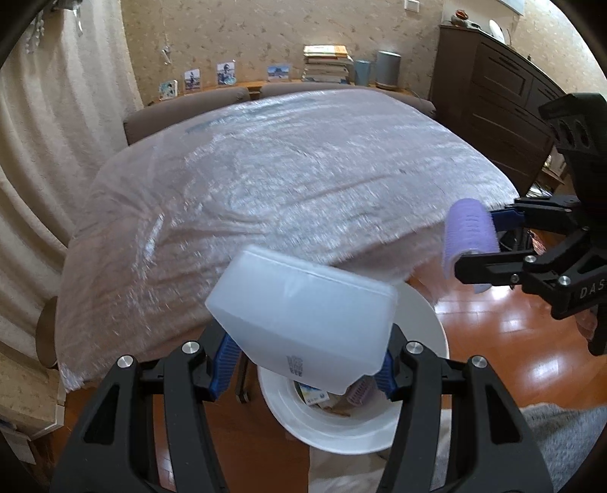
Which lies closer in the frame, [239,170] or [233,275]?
[233,275]

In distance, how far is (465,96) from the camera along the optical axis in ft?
2.245

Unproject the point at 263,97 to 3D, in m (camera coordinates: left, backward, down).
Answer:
(0.192, -0.997, -0.778)

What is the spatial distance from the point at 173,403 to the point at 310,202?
0.196 meters

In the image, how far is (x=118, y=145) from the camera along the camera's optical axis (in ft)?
3.496

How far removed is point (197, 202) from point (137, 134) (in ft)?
4.950

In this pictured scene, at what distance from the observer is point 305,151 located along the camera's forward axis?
274mm

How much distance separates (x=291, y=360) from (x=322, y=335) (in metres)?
0.027

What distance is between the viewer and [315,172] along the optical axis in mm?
245

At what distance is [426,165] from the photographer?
0.843 ft

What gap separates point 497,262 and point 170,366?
187 mm

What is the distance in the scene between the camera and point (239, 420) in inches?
12.48

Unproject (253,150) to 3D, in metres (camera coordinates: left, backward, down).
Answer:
(0.062, -0.280, -0.128)

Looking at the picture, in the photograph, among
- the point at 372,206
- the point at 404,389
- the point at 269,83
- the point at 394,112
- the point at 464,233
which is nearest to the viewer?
the point at 404,389

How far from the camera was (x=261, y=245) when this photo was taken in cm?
18.9

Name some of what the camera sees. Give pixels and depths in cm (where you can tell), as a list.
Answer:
- translucent white plastic box (304,315): 7.3 cm
- small printed carton (315,396)
- wooden floor (505,341)

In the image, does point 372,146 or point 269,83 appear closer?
point 372,146

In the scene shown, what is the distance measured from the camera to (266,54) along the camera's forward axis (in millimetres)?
982
